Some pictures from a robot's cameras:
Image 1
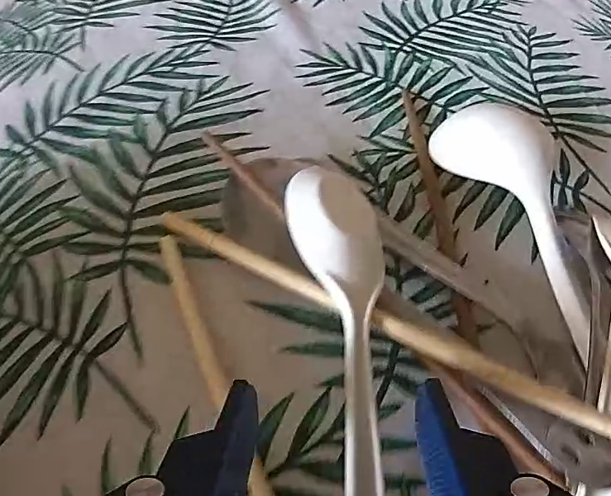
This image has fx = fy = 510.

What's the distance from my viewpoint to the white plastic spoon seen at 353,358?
around 0.136 meters

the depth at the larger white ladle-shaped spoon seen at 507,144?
around 0.180 meters

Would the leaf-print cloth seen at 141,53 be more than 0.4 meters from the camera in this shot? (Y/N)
N

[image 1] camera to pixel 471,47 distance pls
around 0.264 meters

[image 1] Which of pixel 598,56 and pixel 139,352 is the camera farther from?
pixel 598,56

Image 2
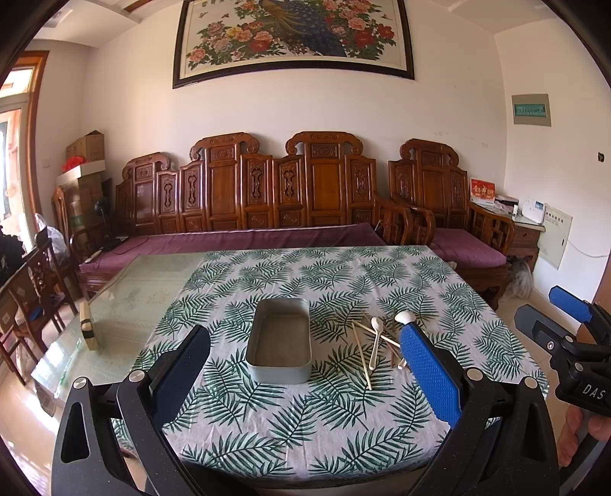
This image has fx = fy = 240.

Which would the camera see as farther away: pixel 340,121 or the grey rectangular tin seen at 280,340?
pixel 340,121

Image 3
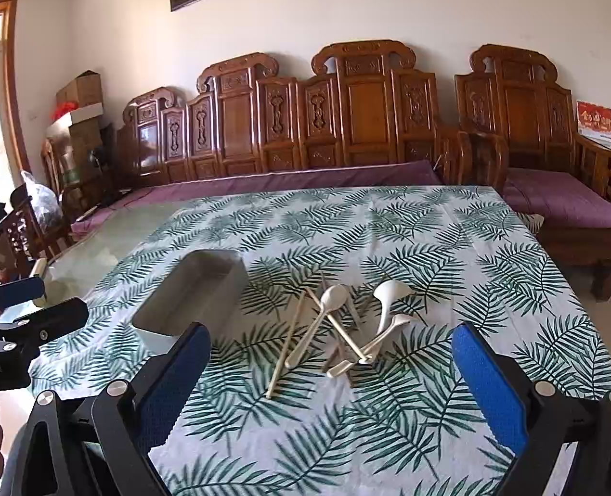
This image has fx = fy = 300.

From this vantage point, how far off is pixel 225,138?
around 1.538 meters

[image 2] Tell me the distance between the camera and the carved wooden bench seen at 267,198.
around 1.505 meters

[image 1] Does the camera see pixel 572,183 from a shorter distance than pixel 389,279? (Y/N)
N

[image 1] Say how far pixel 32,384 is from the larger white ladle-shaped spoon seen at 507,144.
around 0.191 meters

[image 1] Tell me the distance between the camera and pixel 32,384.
around 0.148 meters

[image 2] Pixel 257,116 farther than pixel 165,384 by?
around 1.300 meters

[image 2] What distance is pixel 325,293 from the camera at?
around 0.657 meters

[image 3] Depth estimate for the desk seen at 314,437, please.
around 0.254 meters

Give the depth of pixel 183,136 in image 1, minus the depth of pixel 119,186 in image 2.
-1.232 meters

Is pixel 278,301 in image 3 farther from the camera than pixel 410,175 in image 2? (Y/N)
N

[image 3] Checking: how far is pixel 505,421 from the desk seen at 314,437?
around 0.240 meters

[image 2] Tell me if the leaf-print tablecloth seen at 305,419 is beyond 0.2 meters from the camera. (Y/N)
Y

